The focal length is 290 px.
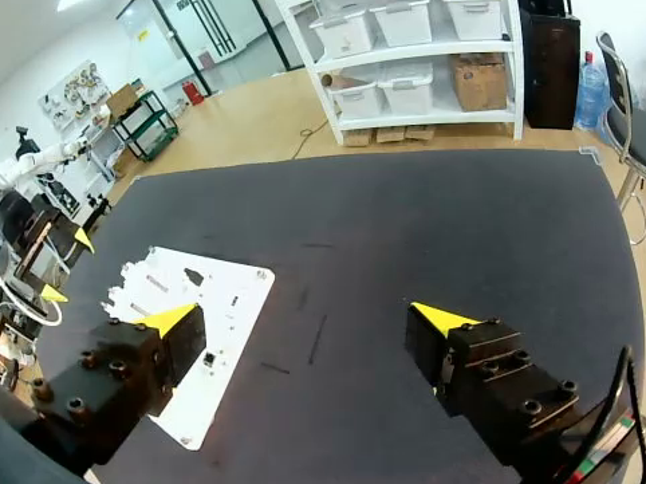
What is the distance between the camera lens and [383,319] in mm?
279

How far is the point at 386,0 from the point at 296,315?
1.61m

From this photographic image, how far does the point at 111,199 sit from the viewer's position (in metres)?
2.61

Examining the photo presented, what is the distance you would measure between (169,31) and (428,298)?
4329mm

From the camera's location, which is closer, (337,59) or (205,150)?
(337,59)

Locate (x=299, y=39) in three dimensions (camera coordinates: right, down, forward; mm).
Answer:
(-117, -1033, 1185)

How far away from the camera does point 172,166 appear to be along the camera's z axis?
94.42 inches

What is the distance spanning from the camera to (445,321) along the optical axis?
0.301ft

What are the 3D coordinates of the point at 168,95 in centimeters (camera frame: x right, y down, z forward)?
(-230.6, -210.8, 333.7)

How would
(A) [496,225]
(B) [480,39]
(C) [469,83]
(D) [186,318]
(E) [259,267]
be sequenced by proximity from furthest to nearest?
1. (C) [469,83]
2. (B) [480,39]
3. (E) [259,267]
4. (A) [496,225]
5. (D) [186,318]

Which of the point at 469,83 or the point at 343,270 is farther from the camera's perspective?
the point at 469,83

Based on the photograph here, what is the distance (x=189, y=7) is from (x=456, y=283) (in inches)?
159.81

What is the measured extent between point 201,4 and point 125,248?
11.696ft

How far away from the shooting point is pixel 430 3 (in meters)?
1.02

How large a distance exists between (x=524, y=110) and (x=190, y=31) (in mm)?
3823

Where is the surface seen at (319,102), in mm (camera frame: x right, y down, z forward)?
(-24, -1126, 2106)

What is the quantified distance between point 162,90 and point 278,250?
430.8 cm

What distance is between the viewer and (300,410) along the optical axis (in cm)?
24.7

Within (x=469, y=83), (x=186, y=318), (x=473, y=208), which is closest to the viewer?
(x=186, y=318)

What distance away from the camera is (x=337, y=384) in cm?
25.4

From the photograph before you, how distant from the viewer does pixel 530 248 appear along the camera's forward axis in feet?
0.83

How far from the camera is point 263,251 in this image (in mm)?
394

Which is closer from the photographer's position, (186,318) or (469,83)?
(186,318)
